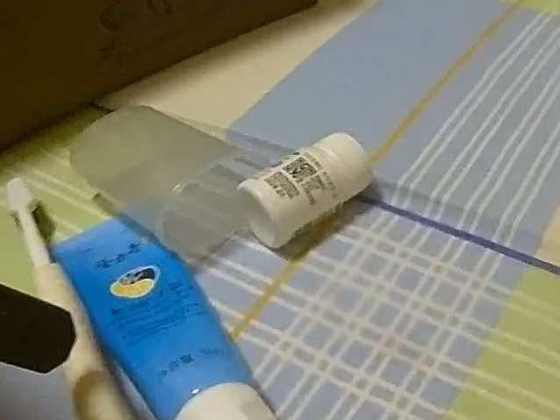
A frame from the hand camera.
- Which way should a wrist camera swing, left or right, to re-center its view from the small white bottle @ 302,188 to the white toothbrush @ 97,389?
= left
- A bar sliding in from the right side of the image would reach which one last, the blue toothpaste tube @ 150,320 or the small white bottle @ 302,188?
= the blue toothpaste tube
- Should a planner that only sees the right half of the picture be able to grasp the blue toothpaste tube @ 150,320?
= no
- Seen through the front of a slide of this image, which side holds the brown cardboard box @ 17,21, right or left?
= left
